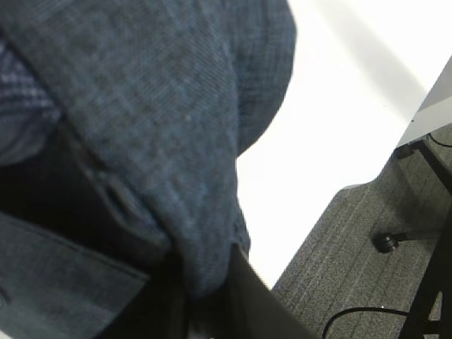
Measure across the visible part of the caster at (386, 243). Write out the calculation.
Real span ≈ 8.2 cm
Edges: (373, 243), (398, 243)
Span in the image = 398 - 373 = 25 px
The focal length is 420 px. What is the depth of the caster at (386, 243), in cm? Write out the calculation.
Depth = focal length * real span / span in the image = 420 * 8.2 / 25 = 137.8 cm
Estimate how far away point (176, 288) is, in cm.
8.8
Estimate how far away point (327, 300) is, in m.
1.253
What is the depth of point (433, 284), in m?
0.418
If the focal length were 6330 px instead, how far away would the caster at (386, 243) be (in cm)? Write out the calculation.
Depth = focal length * real span / span in the image = 6330 * 8.2 / 25 = 2076.2 cm
